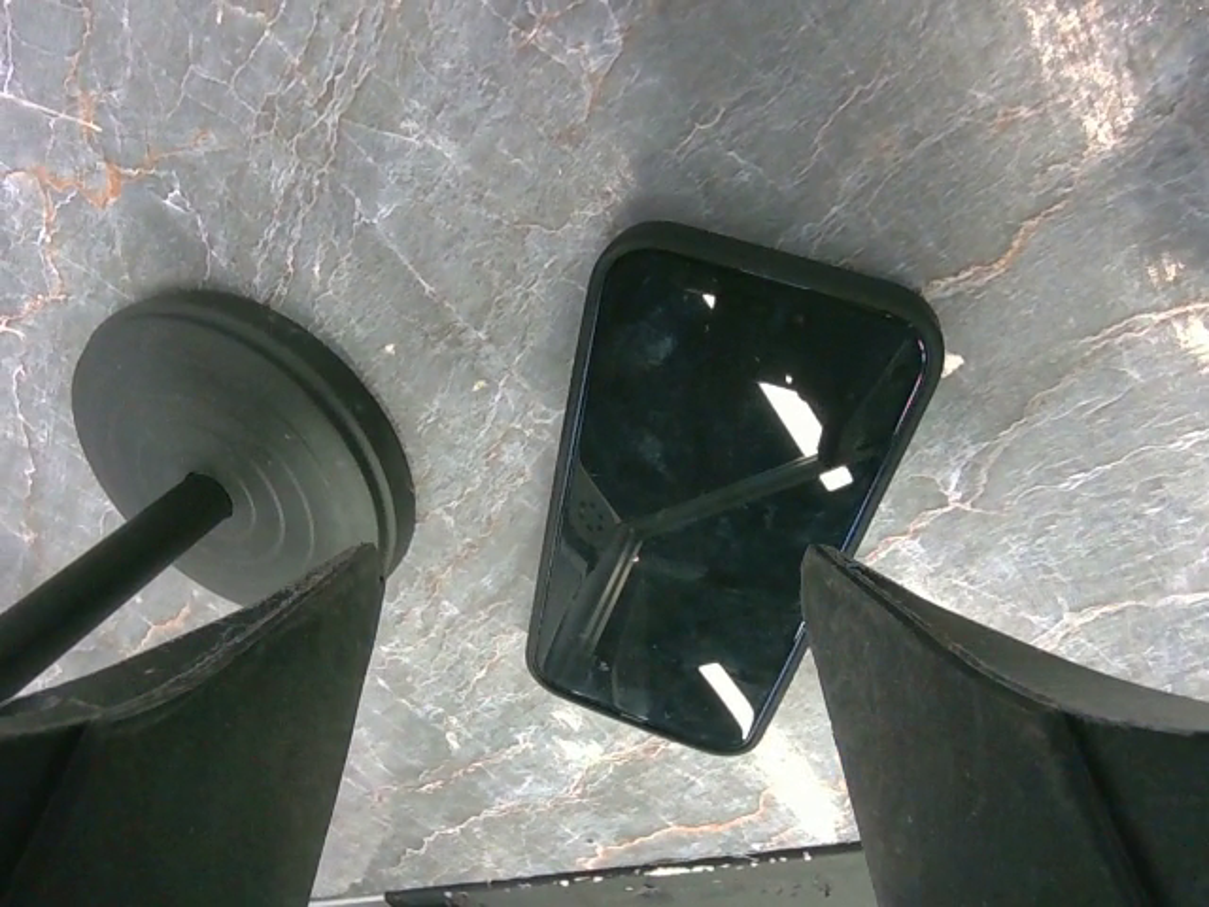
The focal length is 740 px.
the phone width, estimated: 7.5 cm
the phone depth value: 16.2 cm
